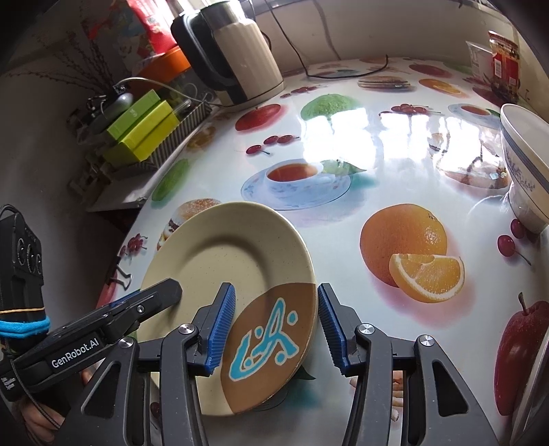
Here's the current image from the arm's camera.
In this picture, how far from the camera is the surface at (282,370)? Roughly is fine. Reply in plain English. From the lens, the surface at (282,370) is about 8cm away.
In this picture, how far from the camera is the surface at (288,253)? Roughly is fine. Reply in plain English. From the lens, the surface at (288,253) is about 12cm away.
In this picture, how far from the camera is the surface at (271,222)? Roughly is fine. Reply in plain English. From the lens, the surface at (271,222) is about 13cm away.
In this picture, how far from the camera is the surface at (248,367)? Roughly is fine. Reply in plain English. From the lens, the surface at (248,367) is about 10cm away.
In this picture, how far from the camera is the surface at (303,78)? Roughly is fine. Reply in plain English. From the lens, the surface at (303,78) is about 37cm away.
